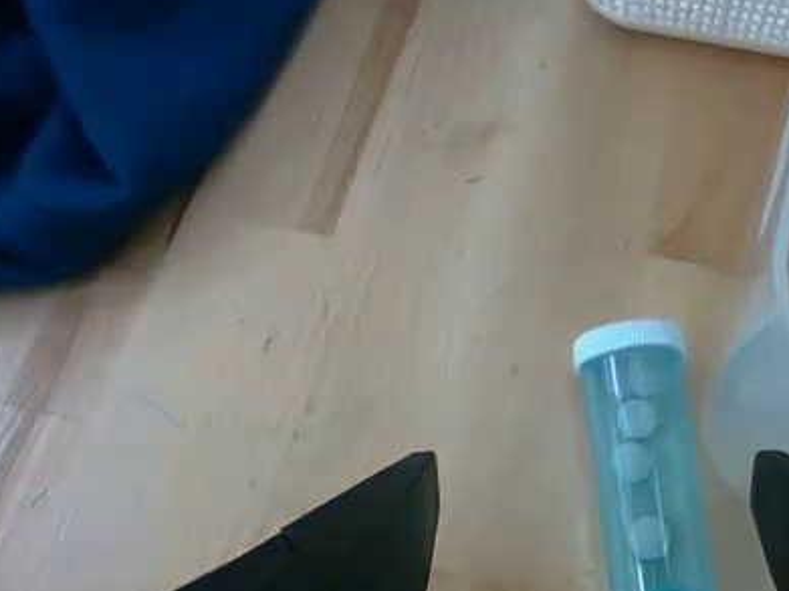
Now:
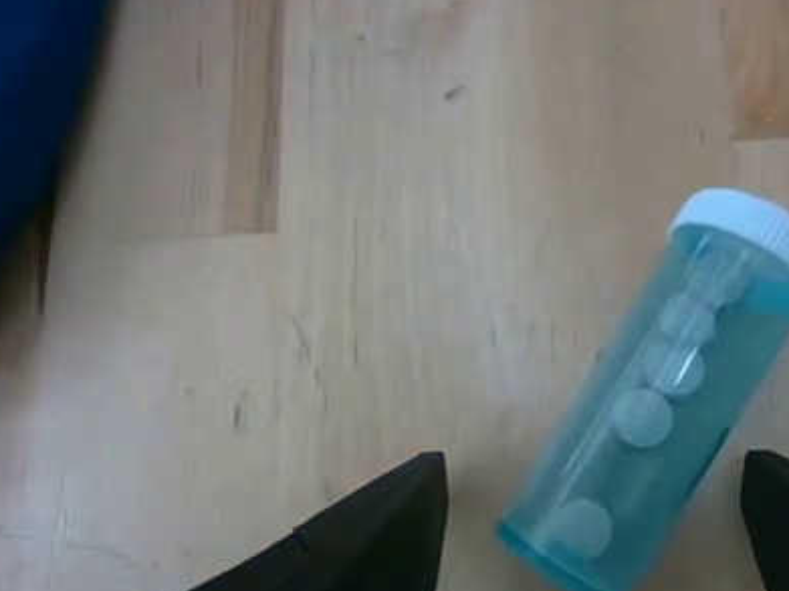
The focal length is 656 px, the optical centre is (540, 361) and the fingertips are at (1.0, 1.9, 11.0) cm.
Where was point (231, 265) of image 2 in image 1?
[297, 249]
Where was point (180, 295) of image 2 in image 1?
[258, 260]
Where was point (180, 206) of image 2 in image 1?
[277, 206]
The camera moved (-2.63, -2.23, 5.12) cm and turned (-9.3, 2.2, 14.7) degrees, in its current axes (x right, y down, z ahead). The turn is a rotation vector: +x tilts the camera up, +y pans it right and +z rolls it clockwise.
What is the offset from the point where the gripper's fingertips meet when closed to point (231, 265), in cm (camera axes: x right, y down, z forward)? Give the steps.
In image 1: (297, 249)
Lens distortion: small
Corrected for the turn = (297, 249) rotated by (9.3, -2.2, -14.7) degrees = (224, 207)
Disparity in y = 207 - 265 = -58 px
Pixels from centre = 207 - 361 = -154 px
Depth = (focal length × move down - pixels from centre × move ahead) / disparity = (656 × (-2.23) - (-154) × 5.12) / (-58) = (-1462.88 - (-788.48)) / (-58) = -674.4 / (-58) = 11.6 cm
Right of the camera = (x - centre x) × depth / focal length = (231 - 540) × 11.6 / 656 = -5.5 cm
Down from the camera = (y - centre y) × depth / focal length = (265 - 361) × 11.6 / 656 = -1.7 cm
Offset = (right, down, depth) - fingertips = (-5.5, -1.7, 11.6) - (1.0, 1.9, 11.0) = (-6.5, -3.6, 0.6) cm
Would closing now pinch that exact spot? no
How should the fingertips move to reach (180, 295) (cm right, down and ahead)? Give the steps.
In image 1: (258, 260)
Lens distortion: small
Corrected for the turn = (258, 260) rotated by (9.3, -2.2, -14.7) degrees = (187, 229)
Disparity in y = 229 - 295 = -66 px
Pixels from centre = 229 - 361 = -132 px
Depth = (focal length × move down - pixels from centre × move ahead) / disparity = (656 × (-2.23) - (-132) × 5.12) / (-66) = (-1462.88 - (-675.84)) / (-66) = -787.04 / (-66) = 11.9 cm
Right of the camera = (x - centre x) × depth / focal length = (180 - 540) × 11.9 / 656 = -6.5 cm
Down from the camera = (y - centre y) × depth / focal length = (295 - 361) × 11.9 / 656 = -1.2 cm
Offset = (right, down, depth) - fingertips = (-6.5, -1.2, 11.9) - (1.0, 1.9, 11.0) = (-7.5, -3.1, 0.9) cm
Would closing now pinch that exact spot? no
